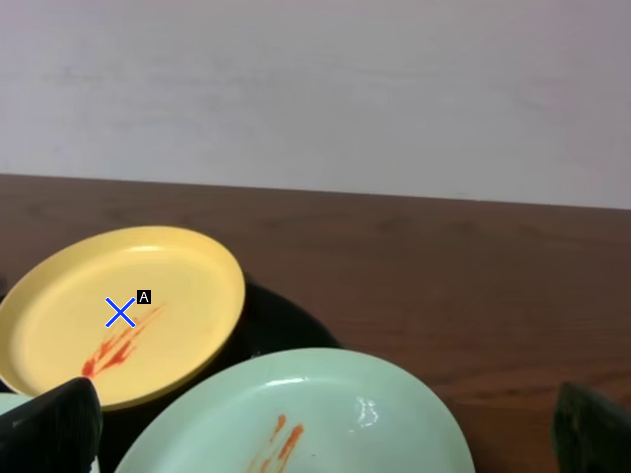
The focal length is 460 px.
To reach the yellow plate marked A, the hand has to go left.
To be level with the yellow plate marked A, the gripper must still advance 0.25 m.
